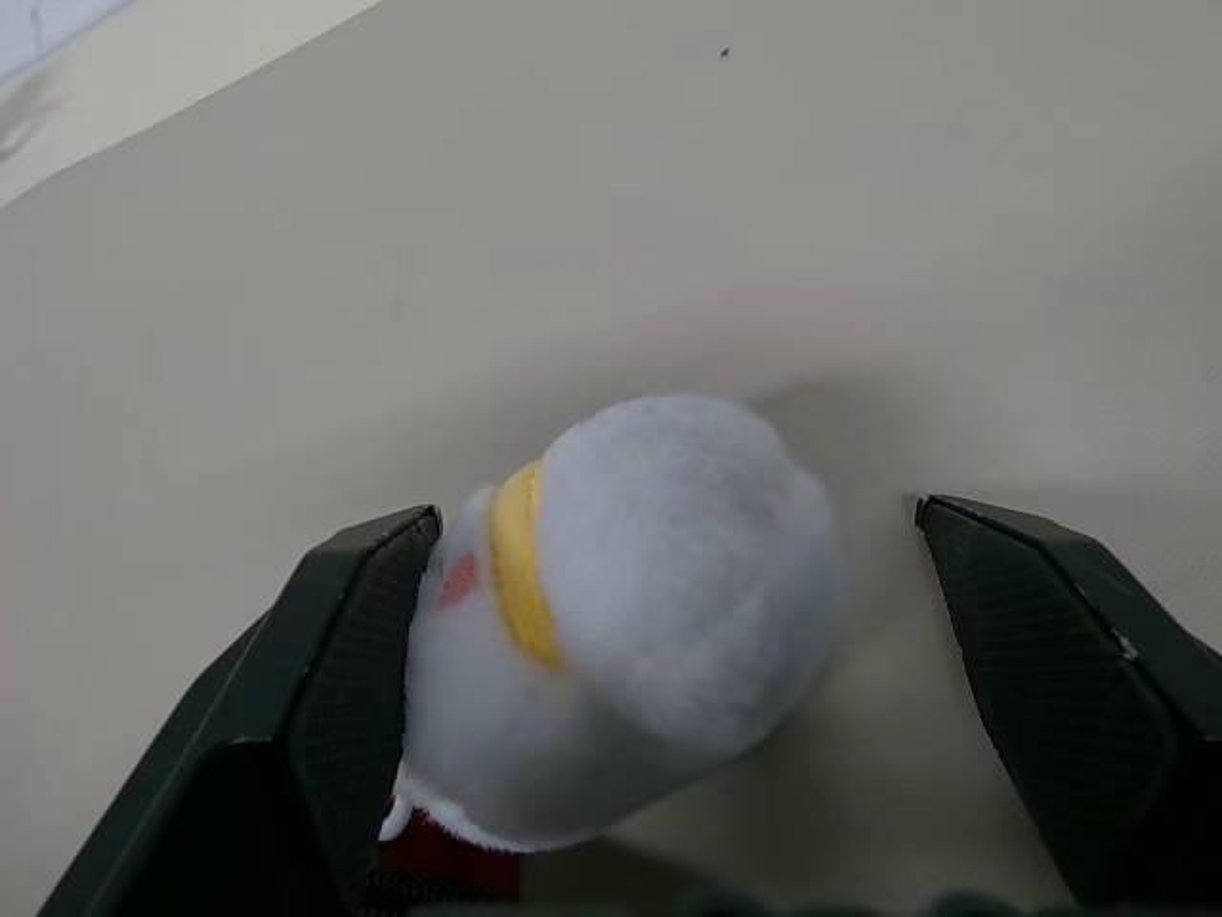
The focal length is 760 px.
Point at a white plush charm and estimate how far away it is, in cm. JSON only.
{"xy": [631, 612], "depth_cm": 7.3}
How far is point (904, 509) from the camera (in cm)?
10.0
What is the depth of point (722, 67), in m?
0.146
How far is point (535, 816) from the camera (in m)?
0.080
